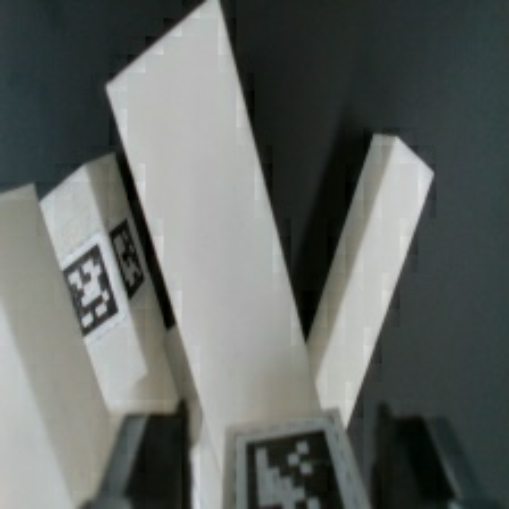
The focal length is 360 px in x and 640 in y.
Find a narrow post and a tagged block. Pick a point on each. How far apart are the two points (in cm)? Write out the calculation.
Narrow post: pixel (376, 273), depth ≈ 16.7 cm
Tagged block: pixel (96, 285), depth ≈ 13.3 cm
Gap across the image ≈ 11.4 cm
Depth gap = 16.7 - 13.3 = 3.4 cm
Straight-line distance = sqrt(gap across the image^2 + depth gap^2) = sqrt(11.4^2 + 3.4^2) = 11.9 cm
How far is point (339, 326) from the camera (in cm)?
17.0
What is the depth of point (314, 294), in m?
0.197
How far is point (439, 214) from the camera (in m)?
0.194
